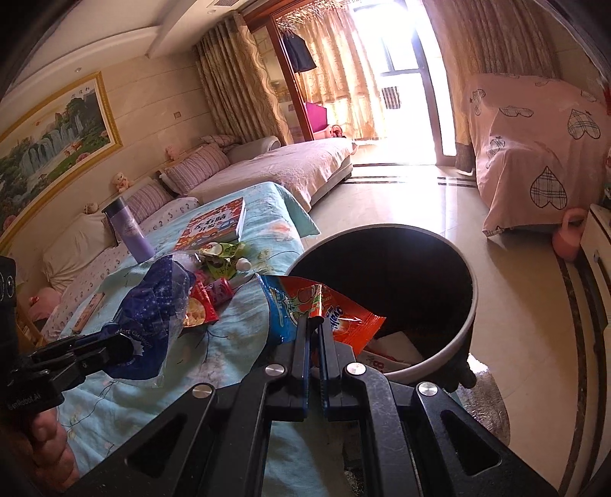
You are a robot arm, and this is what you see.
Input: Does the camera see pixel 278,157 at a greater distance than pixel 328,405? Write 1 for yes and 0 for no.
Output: 1
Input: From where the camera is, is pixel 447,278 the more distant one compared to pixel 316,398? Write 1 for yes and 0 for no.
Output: 1
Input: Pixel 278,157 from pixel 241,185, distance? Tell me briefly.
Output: Best guess: 443 mm.
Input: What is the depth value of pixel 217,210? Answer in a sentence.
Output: It's about 539 mm away.
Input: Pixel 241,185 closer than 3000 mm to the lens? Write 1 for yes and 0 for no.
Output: 1
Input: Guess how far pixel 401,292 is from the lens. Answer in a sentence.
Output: It's roughly 307 mm from the lens.
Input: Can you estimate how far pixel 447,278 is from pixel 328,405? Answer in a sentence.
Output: My estimate is 222 mm.
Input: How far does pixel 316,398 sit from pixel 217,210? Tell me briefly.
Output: Straight line: 500 mm.
